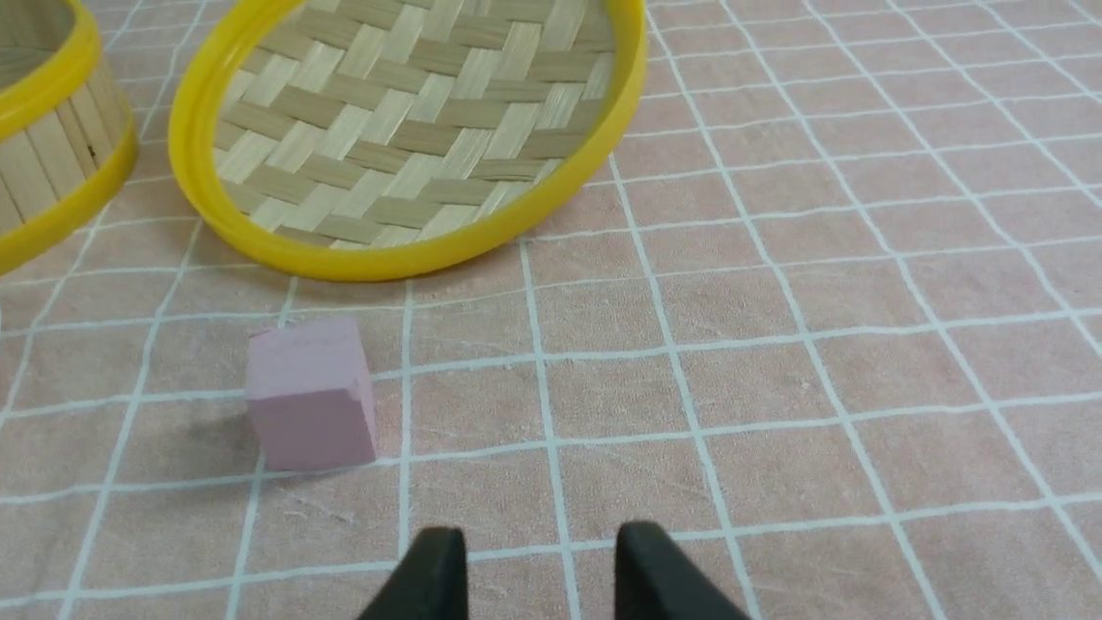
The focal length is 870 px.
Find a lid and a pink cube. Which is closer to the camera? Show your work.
Lid: at (412, 126), depth: about 41.4 cm
Pink cube: at (310, 395), depth: about 26.4 cm
Comparison: 26.4 < 41.4
Answer: pink cube
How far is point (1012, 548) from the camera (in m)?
0.25
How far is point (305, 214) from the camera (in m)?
0.39
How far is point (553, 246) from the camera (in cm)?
36.9
